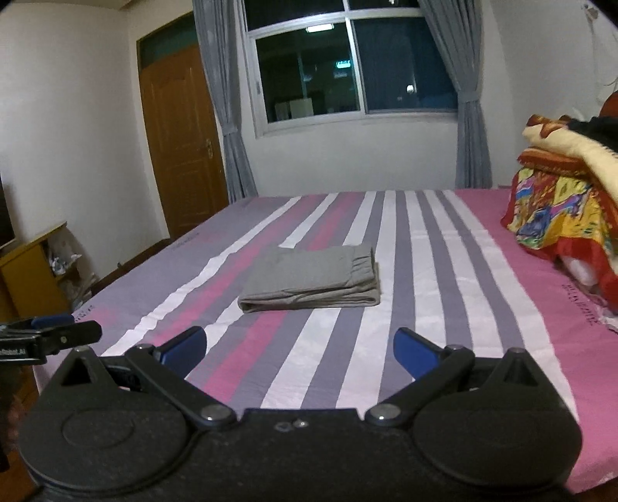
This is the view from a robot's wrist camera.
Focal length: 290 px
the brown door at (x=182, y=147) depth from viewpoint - 87 in.
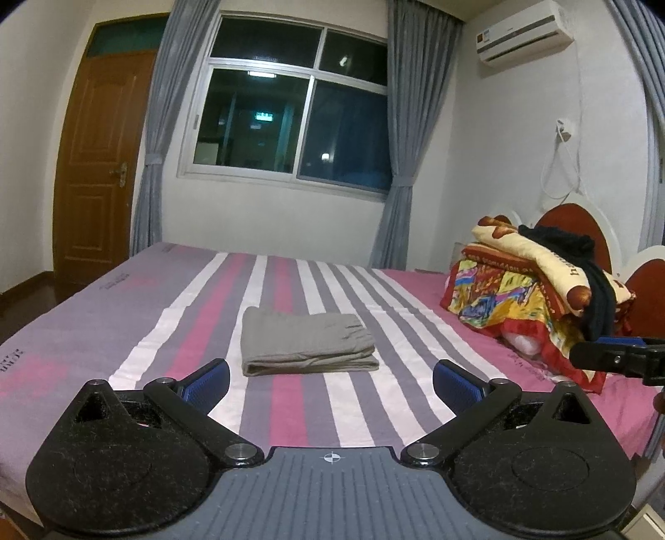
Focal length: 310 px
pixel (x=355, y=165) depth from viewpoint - 88 in.
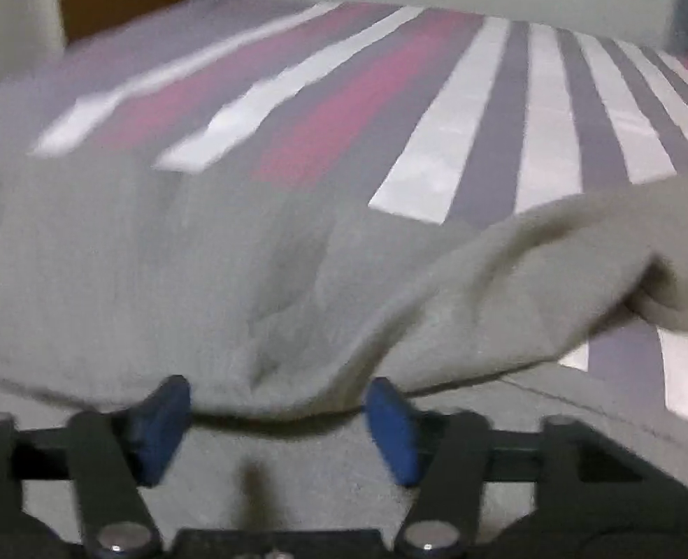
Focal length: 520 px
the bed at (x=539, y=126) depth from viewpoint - 23 in.
